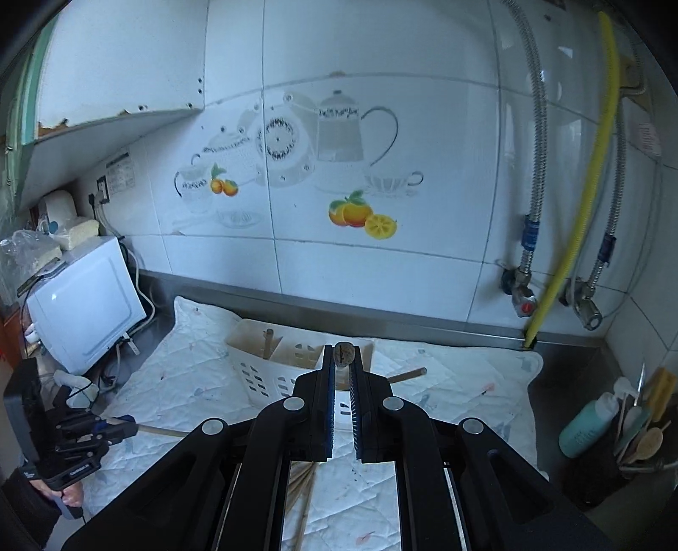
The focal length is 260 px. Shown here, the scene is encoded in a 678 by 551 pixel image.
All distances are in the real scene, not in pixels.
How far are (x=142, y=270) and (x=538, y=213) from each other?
891 millimetres

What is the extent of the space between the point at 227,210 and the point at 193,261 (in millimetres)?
176

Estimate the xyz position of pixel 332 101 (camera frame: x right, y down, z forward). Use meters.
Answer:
(-0.007, -0.250, 0.284)

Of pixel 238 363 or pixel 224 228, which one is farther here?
pixel 224 228

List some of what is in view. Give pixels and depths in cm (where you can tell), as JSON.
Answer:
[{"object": "holder", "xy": [263, 360], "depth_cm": 30.0}, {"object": "teal bottle", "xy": [586, 428]}, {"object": "steel tabletop", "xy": [563, 381]}, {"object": "microwave", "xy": [85, 305]}]

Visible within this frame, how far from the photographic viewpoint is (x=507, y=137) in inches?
9.37

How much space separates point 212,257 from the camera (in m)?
0.49

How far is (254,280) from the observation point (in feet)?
1.59

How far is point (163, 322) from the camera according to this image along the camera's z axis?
59.5 centimetres

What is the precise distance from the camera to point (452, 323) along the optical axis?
394 mm

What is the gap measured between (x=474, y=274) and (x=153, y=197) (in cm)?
66.1

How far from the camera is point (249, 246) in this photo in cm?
44.7

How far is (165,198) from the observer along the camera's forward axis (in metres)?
0.45

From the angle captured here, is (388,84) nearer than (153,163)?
Yes

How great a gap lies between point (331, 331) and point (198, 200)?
1.161 ft

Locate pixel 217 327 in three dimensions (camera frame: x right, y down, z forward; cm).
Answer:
(-26.7, 8.7, 53.0)

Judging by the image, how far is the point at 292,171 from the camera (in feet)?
1.16

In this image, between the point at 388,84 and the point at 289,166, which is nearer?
the point at 388,84
